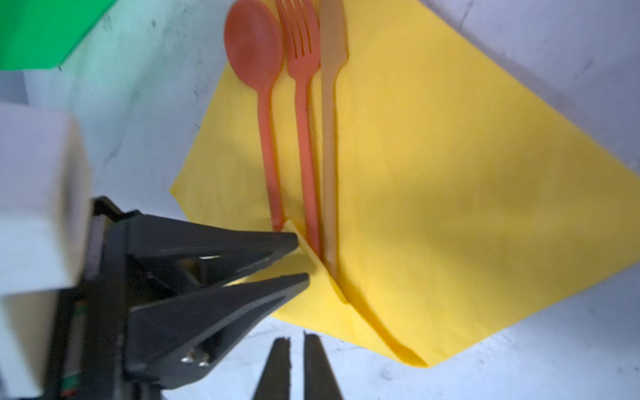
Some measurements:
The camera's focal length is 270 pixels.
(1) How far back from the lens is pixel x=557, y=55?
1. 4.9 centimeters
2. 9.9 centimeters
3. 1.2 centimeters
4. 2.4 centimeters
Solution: 2
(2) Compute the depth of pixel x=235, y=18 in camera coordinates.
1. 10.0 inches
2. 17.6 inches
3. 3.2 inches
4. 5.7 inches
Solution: 4
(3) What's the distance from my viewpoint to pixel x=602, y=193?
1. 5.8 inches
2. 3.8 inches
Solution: 2
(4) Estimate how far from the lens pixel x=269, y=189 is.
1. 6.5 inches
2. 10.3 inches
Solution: 1
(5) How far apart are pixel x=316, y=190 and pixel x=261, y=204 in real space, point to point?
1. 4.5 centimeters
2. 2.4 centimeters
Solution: 1
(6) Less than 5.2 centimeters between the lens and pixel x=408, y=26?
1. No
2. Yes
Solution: 1
